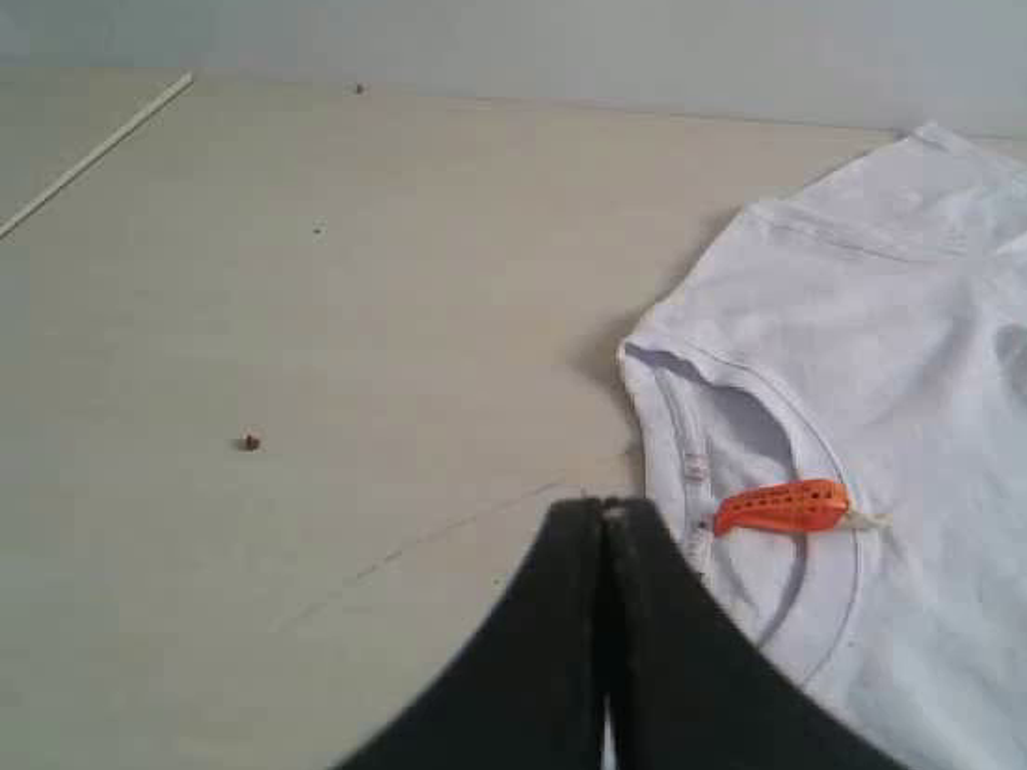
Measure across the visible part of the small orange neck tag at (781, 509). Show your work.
True size ≈ 5.1 cm
Edges: (713, 515), (852, 503)
Size in the image = √((852 − 713)² + (515 − 503)²) = 140 px
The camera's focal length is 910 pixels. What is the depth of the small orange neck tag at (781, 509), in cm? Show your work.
Distance = focal length × true size / size in the image = 910 × 5.1 / 140 = 33.1 cm
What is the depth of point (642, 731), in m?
0.068
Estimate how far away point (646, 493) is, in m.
0.362
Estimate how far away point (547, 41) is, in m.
0.651
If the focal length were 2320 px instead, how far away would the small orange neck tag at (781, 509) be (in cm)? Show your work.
Distance = focal length × true size / size in the image = 2320 × 5.1 / 140 = 84.5 cm
